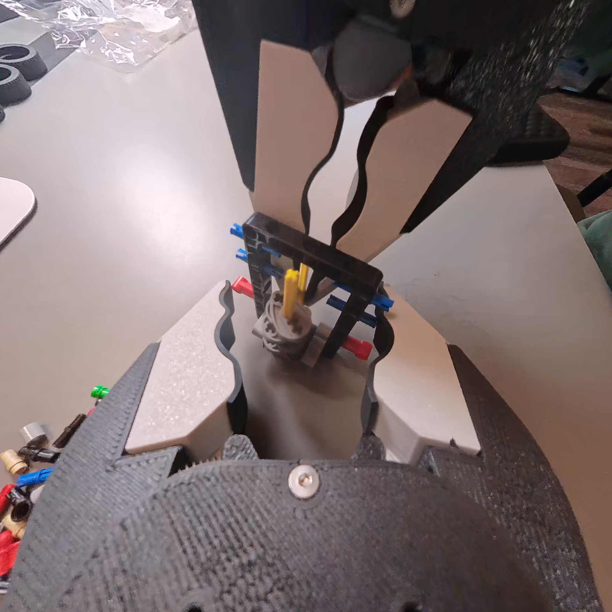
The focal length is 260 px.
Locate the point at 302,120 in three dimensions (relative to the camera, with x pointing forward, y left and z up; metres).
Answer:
(0.079, 0.001, 0.057)

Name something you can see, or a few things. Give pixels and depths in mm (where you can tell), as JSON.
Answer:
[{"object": "clear plastic bag", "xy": [109, 33]}, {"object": "yellow axle", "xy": [289, 291], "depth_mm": 91}]

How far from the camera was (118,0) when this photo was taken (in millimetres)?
323

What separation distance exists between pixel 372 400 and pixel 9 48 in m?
0.475

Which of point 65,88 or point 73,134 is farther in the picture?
point 65,88

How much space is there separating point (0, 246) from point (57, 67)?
0.252 meters

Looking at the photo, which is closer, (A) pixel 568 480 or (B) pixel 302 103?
(B) pixel 302 103

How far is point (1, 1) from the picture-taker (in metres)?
0.294

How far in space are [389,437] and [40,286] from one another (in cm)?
22.1

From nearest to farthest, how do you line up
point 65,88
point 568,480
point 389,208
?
point 389,208, point 568,480, point 65,88

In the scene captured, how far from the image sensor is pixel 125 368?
14.9 centimetres

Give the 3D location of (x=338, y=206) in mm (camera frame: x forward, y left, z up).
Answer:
(233, -29, 90)

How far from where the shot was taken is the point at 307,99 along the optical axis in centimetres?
7.5

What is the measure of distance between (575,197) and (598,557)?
1.630 ft

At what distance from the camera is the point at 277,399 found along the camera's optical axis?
0.151 meters

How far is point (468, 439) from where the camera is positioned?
0.201ft

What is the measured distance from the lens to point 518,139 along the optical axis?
290 mm

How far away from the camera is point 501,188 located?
0.901 feet
